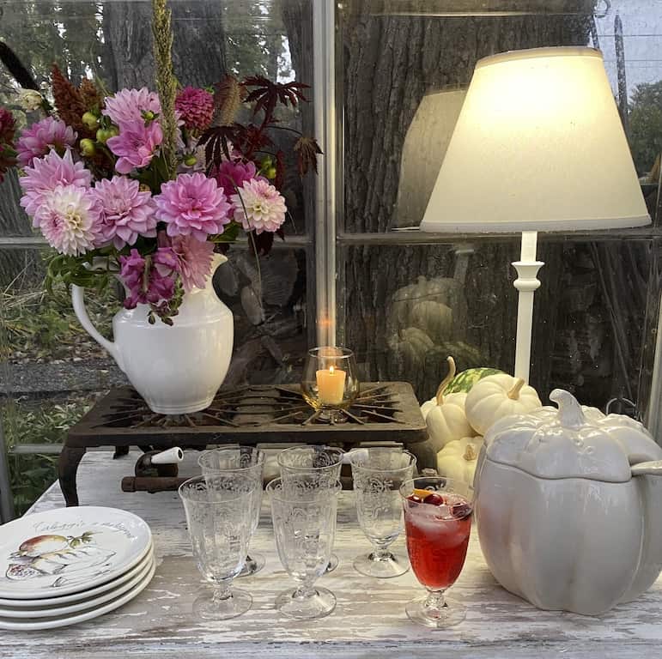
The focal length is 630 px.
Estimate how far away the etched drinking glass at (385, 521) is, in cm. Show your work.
Edges: (382, 447), (382, 579)
Physical span: about 19.7 cm
Span in the image = 579 - 447 = 132 px
Depth = focal length * physical span / span in the image = 630 * 19.7 / 132 = 94.0 cm
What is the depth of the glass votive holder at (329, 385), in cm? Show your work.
Edges: (330, 346), (330, 423)
Physical span: about 14.4 cm
Span in the image = 423 - 346 = 77 px
Depth = focal length * physical span / span in the image = 630 * 14.4 / 77 = 117.8 cm
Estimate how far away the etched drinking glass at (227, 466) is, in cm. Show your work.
Edges: (240, 446), (240, 577)
Physical span: about 20.3 cm
Span in the image = 577 - 446 = 131 px
Depth = focal length * physical span / span in the image = 630 * 20.3 / 131 = 97.6 cm
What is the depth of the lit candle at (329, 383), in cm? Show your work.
Edges: (331, 365), (331, 405)
Physical span: about 7.4 cm
Span in the image = 405 - 365 = 40 px
Depth = focal length * physical span / span in the image = 630 * 7.4 / 40 = 116.5 cm
